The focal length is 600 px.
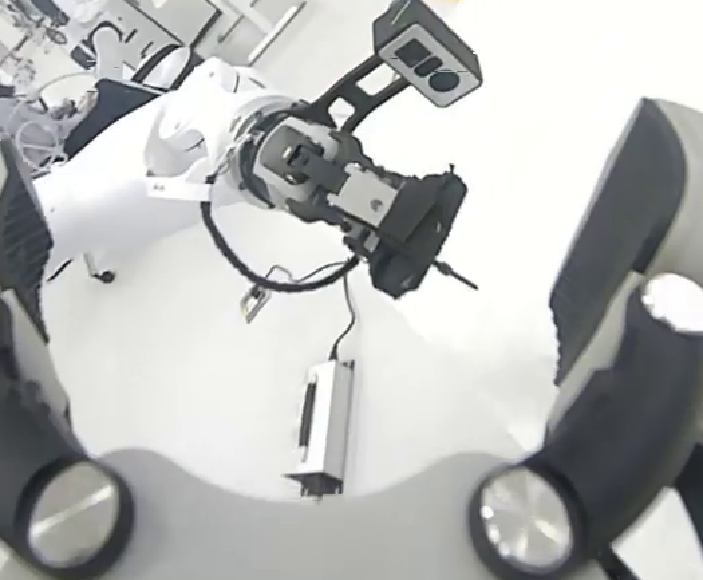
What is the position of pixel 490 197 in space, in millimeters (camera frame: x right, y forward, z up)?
(148, 649, 104)

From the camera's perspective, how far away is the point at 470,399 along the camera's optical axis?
4.571 feet

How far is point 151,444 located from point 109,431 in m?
0.320

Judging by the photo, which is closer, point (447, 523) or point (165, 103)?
point (447, 523)

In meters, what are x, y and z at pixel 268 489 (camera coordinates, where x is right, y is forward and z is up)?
(-0.215, 1.709, -0.454)

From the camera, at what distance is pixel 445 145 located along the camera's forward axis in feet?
2.387

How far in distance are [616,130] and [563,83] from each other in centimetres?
9.9

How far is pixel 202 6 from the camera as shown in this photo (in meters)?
3.544

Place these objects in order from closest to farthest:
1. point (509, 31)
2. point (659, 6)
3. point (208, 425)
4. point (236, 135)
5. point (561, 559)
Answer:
point (561, 559)
point (236, 135)
point (659, 6)
point (509, 31)
point (208, 425)

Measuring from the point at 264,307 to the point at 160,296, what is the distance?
0.744 meters

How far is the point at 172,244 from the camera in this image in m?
2.702

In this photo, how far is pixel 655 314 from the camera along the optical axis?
77mm

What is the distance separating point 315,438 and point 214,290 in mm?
906

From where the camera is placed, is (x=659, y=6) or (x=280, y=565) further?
(x=659, y=6)

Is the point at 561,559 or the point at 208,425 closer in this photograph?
the point at 561,559

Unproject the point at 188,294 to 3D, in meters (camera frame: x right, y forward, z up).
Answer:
(-0.637, 2.396, 0.009)

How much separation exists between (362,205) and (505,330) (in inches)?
13.61

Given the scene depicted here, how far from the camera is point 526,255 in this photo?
595 mm

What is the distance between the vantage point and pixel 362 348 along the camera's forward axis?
1659 millimetres

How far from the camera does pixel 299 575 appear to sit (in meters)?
0.067

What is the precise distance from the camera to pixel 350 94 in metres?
0.371

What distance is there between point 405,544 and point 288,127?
0.273m

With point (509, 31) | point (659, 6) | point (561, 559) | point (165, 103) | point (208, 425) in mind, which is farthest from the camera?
point (208, 425)
